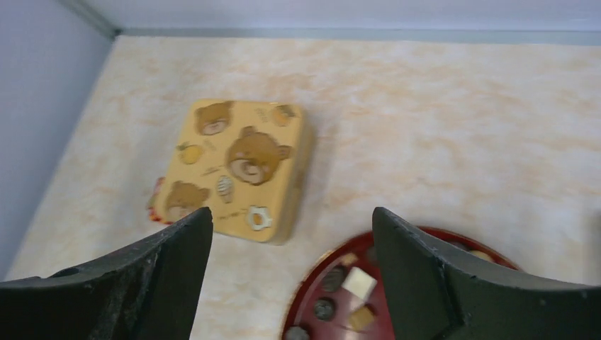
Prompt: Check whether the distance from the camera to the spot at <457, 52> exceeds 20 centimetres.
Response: yep

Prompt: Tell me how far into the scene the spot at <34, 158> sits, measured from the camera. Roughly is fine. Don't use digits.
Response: sixty centimetres

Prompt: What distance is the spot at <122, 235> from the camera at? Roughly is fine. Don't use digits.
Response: fifty centimetres

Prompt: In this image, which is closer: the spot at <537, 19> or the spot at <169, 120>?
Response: the spot at <537, 19>

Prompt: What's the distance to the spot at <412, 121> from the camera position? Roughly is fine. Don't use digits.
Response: forty-one centimetres

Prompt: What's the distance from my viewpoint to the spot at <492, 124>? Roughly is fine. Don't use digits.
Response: thirty-eight centimetres

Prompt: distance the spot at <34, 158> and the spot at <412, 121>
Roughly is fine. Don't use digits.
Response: seventy centimetres

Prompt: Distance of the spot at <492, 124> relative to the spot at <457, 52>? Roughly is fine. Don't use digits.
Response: twelve centimetres

